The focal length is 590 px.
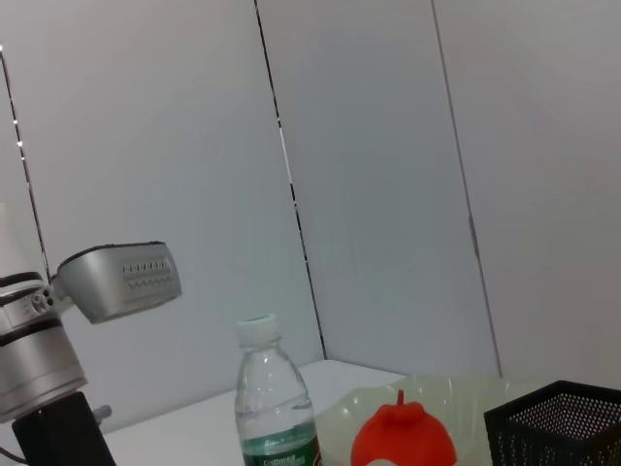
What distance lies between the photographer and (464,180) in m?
0.68

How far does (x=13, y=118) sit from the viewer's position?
0.81 metres

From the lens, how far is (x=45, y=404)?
1.188ft

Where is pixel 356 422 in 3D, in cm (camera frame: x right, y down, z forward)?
(3.9, 18.4, 57.5)

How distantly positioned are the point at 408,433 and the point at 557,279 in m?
0.24

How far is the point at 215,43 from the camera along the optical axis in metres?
0.97

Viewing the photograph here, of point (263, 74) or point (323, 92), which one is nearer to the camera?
point (323, 92)

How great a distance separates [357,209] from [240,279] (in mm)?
236

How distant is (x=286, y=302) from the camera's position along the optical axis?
3.284 ft

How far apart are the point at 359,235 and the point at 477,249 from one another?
0.23m

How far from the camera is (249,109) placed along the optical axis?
992 millimetres

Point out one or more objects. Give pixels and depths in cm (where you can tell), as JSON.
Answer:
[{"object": "bottle", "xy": [277, 398], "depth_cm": 43.7}, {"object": "pen holder", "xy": [563, 427]}]

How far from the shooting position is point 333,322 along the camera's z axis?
3.238 feet

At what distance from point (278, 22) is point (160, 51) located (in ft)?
0.64

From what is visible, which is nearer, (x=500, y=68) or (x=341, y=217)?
(x=500, y=68)

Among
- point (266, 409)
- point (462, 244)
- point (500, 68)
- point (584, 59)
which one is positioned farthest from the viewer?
point (462, 244)

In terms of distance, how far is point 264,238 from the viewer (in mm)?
988

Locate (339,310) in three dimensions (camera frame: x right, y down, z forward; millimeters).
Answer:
(36, 125, 964)
